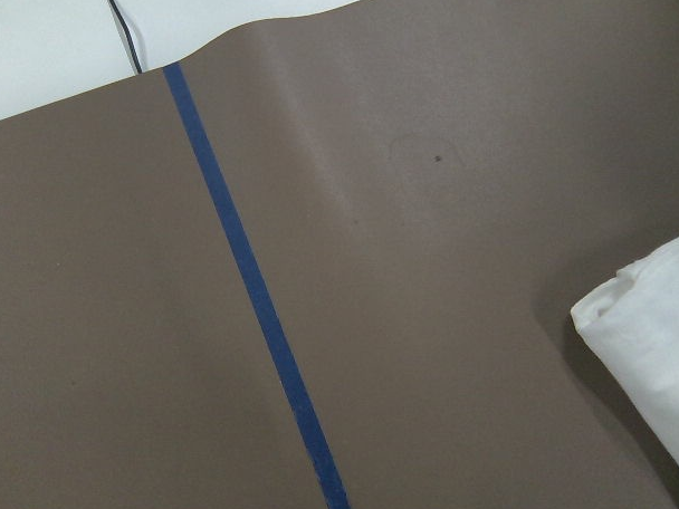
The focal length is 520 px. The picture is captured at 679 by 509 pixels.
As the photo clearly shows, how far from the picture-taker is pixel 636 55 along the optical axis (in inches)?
12.55

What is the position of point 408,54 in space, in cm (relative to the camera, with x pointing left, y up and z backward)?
(-4.2, 12.1, -31.6)

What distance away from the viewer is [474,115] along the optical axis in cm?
30.4

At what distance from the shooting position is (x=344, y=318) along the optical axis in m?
0.27

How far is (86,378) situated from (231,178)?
0.417 ft

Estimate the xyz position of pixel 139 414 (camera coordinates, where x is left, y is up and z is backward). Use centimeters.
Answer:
(9.7, -7.8, -25.1)

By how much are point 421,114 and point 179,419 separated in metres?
0.21

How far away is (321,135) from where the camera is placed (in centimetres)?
29.7

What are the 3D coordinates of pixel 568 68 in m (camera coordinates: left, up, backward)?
(-0.138, 0.112, -0.315)

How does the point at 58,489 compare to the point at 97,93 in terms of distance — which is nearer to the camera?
the point at 58,489

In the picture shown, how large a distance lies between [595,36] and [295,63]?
18.6 cm

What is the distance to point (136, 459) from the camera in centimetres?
24.5

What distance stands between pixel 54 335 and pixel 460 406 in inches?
8.14

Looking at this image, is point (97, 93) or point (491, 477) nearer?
point (491, 477)

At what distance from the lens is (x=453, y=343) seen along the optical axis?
265 mm

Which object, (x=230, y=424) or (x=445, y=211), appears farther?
(x=445, y=211)

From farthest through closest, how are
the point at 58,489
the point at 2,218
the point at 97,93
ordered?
the point at 97,93 > the point at 2,218 > the point at 58,489

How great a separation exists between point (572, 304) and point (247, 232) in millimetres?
176

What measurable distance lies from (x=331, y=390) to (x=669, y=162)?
9.07 inches

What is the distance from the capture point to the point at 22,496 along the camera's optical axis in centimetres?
23.8

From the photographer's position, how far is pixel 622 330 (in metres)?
0.25

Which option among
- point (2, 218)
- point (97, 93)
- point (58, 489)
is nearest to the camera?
point (58, 489)

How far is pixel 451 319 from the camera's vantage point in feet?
0.88
